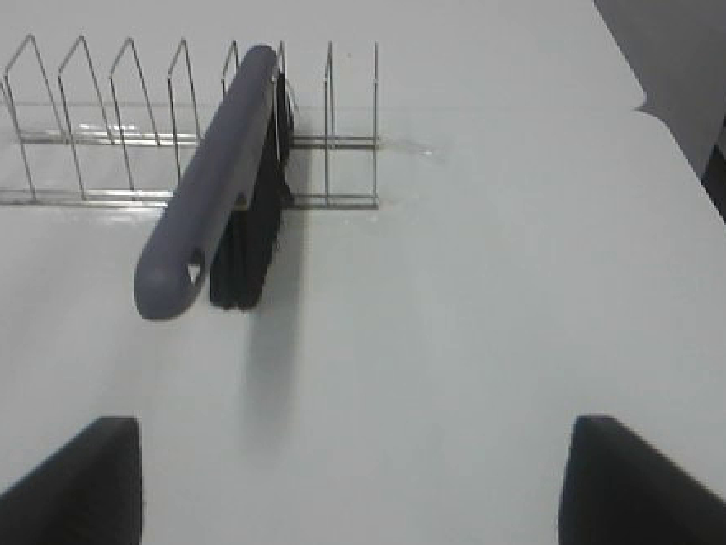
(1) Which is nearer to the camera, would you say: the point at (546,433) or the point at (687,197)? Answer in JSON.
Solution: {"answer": "point at (546,433)"}
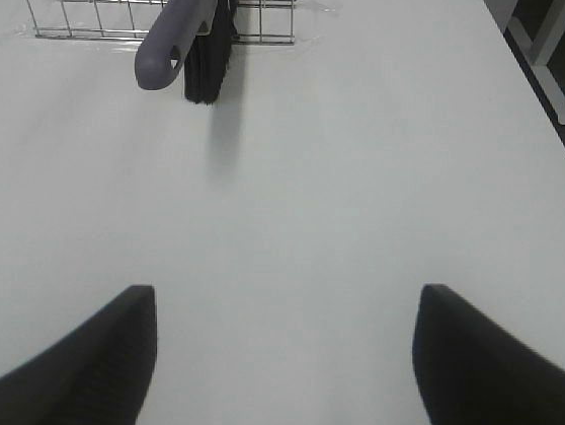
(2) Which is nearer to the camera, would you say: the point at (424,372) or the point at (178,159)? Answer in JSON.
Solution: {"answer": "point at (424,372)"}
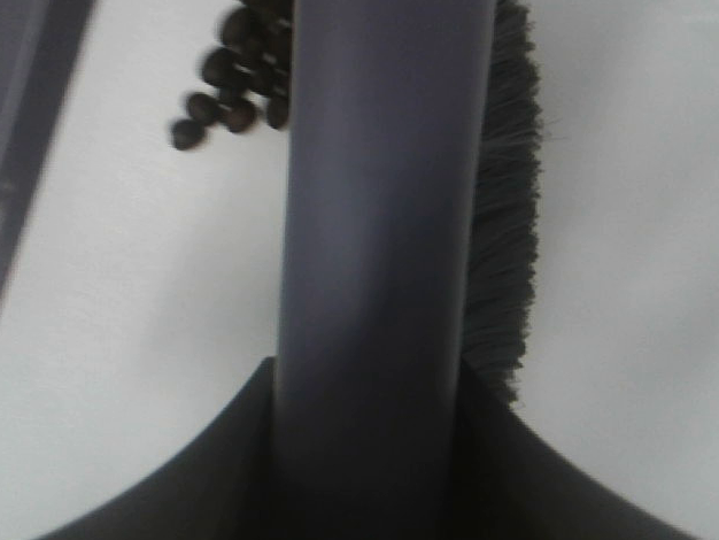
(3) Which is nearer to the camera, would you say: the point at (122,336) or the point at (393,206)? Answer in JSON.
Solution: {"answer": "point at (393,206)"}
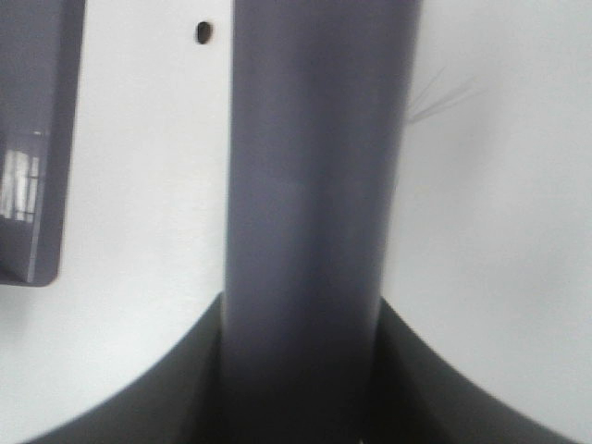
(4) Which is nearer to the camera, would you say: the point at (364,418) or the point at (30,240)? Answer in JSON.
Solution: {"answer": "point at (364,418)"}
